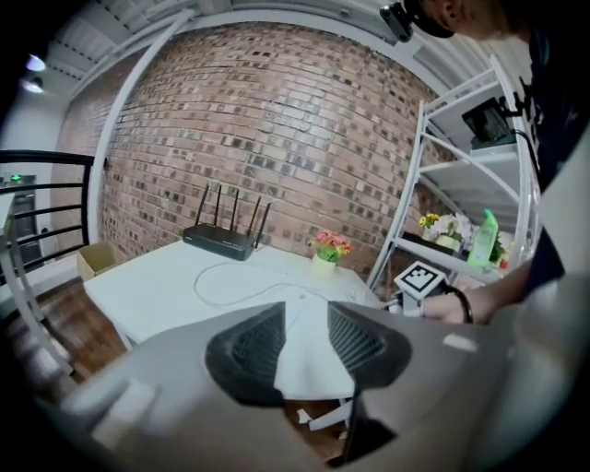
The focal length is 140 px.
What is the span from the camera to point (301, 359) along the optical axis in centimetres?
18.7

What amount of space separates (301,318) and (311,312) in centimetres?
3.8

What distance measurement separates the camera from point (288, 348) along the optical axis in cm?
20.2

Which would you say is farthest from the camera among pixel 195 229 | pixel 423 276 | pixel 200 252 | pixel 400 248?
pixel 400 248

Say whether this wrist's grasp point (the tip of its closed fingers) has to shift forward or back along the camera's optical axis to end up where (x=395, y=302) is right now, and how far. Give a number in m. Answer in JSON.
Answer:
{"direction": "forward", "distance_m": 0.084}

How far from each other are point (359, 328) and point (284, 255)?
0.579 metres

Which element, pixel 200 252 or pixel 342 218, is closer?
pixel 200 252

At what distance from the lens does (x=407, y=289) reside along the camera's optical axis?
18.2 centimetres

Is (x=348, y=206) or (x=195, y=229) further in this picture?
(x=348, y=206)

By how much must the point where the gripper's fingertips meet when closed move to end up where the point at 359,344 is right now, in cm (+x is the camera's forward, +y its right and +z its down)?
(-4.2, 2.9, 1.4)

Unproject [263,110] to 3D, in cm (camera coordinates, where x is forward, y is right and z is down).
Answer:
(54.7, -17.9, -62.5)

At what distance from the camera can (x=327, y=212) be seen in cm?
67.0

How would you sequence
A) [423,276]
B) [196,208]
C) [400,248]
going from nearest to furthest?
[423,276]
[196,208]
[400,248]

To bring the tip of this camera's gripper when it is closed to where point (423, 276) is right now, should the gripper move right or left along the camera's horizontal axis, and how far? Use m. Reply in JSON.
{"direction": "right", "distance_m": 0.202}

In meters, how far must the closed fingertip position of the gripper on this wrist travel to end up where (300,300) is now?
0.276

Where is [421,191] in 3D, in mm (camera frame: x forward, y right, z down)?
(670, 757, -267)

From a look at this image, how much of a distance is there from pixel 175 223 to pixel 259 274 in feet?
2.110

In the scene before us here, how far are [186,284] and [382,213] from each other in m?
0.856

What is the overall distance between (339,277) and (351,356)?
0.558m

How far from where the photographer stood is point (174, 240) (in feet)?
2.139

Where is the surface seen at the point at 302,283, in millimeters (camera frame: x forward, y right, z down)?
(449, 13, 164)

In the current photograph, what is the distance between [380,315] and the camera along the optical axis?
0.255ft

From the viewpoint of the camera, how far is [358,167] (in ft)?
2.068

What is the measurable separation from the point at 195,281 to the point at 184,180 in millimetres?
631

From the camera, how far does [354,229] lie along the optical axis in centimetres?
69.5

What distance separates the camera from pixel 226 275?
0.348m

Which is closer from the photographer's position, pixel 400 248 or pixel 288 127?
pixel 288 127
